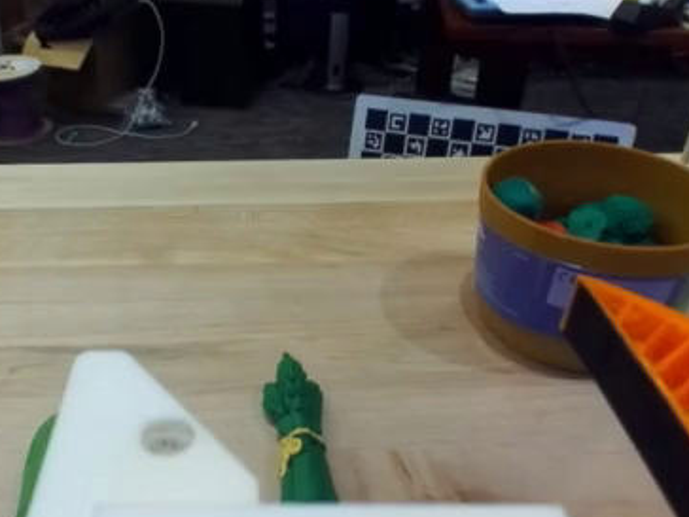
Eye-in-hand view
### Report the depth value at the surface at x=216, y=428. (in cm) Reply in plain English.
The distance from the camera to the surface at x=216, y=428 comes out to 38.1 cm.

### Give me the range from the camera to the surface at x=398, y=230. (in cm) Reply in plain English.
As far as I can tell, the surface at x=398, y=230 is 57.7 cm from the camera.

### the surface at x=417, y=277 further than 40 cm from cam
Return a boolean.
true

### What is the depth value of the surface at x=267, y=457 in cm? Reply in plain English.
From the viewpoint of this photo, the surface at x=267, y=457 is 36.9 cm away.

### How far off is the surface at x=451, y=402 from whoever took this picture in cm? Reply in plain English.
The distance between the lens and the surface at x=451, y=402 is 41.3 cm.

